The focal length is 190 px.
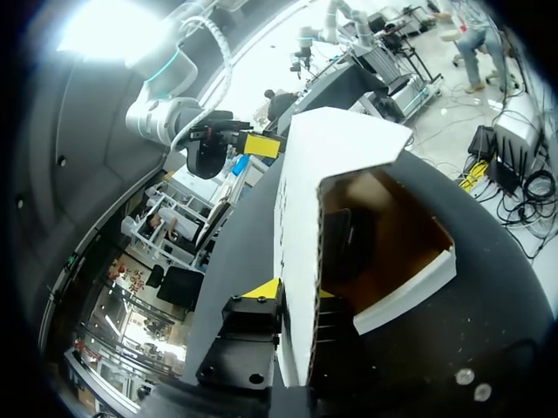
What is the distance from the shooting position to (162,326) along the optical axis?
8.256ft

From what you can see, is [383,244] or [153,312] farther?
[153,312]

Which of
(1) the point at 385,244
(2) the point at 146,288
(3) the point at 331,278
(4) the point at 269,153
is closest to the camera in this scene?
(1) the point at 385,244

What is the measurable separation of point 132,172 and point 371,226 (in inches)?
168.79

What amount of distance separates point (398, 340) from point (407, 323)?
0.014 meters

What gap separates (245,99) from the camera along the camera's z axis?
3768mm

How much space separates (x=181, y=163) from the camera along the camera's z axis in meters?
3.957

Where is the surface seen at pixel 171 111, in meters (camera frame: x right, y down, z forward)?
(-0.188, -0.170, 0.218)

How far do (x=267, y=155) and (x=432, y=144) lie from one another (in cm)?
136.4

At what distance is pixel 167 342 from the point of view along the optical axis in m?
2.424

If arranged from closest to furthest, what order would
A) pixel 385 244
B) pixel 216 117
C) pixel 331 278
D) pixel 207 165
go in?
pixel 385 244 → pixel 331 278 → pixel 216 117 → pixel 207 165

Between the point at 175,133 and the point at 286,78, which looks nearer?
the point at 175,133

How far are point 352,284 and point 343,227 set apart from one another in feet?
0.206

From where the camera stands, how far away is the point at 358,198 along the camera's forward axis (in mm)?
213

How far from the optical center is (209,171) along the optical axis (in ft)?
0.894

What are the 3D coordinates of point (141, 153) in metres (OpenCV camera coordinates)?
(-3.242, -1.376, 2.965)

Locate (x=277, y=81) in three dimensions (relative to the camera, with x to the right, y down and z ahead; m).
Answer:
(-0.223, -3.156, 3.480)

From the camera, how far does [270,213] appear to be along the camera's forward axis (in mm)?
425

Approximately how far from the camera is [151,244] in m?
2.212

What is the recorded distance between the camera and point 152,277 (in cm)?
148.1

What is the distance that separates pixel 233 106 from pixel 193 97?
104.9 centimetres

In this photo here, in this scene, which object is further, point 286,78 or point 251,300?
point 286,78

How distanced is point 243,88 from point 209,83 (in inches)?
33.68
